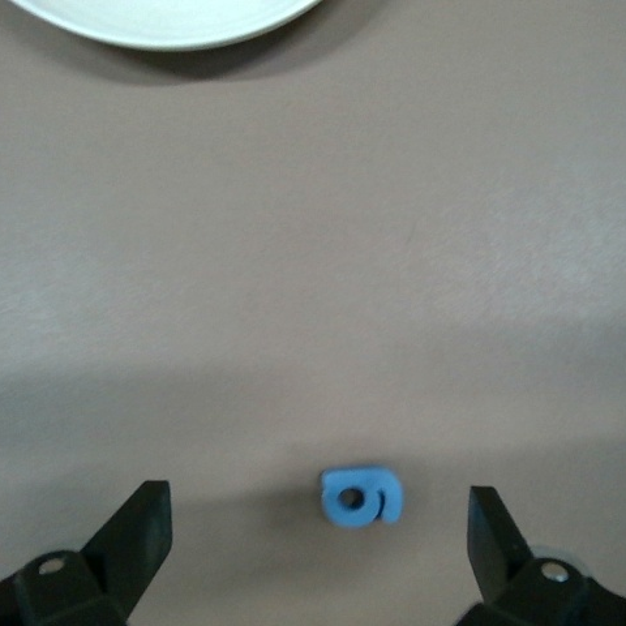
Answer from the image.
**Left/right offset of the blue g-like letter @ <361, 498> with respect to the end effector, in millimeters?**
14 millimeters right.

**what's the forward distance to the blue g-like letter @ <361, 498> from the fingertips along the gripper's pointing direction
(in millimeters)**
46 millimeters.

